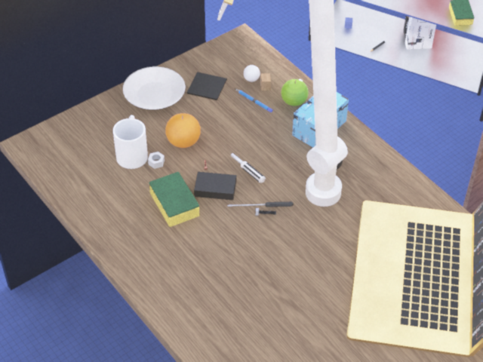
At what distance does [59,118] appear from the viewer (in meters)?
2.358

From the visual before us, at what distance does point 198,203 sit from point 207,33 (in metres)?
1.745

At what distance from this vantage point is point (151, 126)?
7.683ft

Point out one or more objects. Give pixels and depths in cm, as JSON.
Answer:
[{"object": "sponge", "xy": [174, 199], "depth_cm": 214.5}, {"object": "box", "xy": [215, 185], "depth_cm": 218.9}]

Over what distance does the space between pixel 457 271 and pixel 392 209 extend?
203 millimetres

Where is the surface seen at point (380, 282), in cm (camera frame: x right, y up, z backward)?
(28.1, -20.5, -203.4)

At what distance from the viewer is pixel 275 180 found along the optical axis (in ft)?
7.322

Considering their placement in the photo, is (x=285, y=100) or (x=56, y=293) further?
(x=56, y=293)

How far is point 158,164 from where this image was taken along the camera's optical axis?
224.7cm

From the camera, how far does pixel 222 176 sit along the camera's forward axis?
220.7cm

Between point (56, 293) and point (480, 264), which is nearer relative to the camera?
point (480, 264)

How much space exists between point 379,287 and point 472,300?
18.4 centimetres

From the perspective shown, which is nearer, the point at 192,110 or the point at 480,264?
the point at 480,264

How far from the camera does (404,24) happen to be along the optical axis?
3809 millimetres

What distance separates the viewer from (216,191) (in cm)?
217.9

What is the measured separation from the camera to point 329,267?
2.073 meters

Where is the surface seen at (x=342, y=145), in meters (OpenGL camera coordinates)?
(0.210, 0.075, -2.098)

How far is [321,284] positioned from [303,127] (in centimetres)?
40.7
